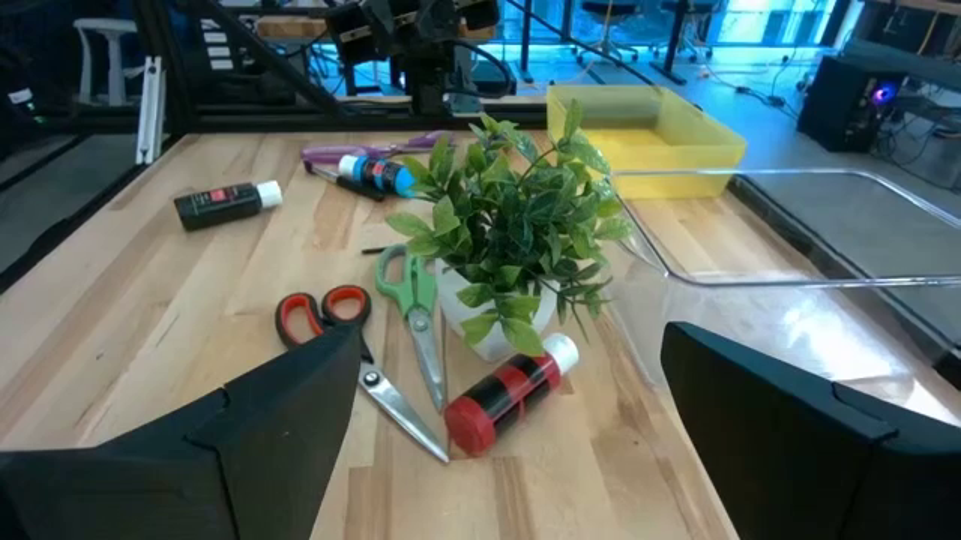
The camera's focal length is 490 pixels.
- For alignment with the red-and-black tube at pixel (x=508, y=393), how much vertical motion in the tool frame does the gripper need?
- down 11.9 cm
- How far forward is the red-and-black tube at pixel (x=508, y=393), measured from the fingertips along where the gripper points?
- 15.2 cm
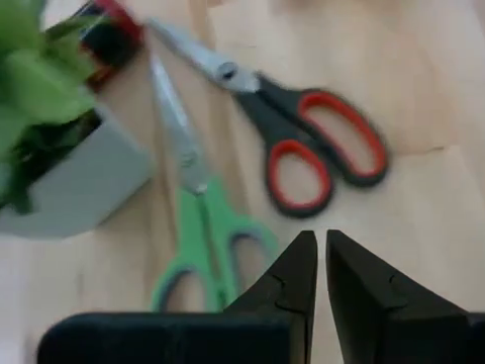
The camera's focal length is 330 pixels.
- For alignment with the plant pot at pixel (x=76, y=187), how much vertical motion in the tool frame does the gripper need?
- up 0.5 cm
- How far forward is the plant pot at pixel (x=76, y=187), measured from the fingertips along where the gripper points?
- 4.0 cm
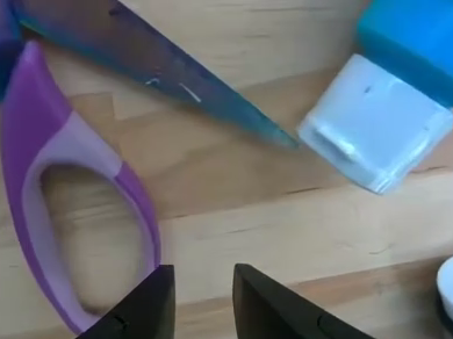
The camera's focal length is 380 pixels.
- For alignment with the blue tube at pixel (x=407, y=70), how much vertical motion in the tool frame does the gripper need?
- up 5.7 cm
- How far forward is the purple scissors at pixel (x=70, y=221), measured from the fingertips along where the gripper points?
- 1.0 cm
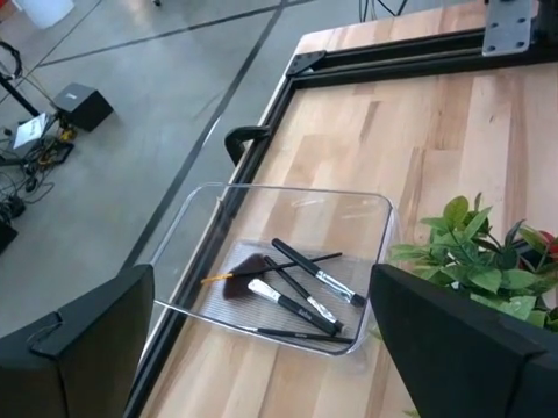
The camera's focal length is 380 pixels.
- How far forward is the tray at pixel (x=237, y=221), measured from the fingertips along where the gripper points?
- 40.6 cm
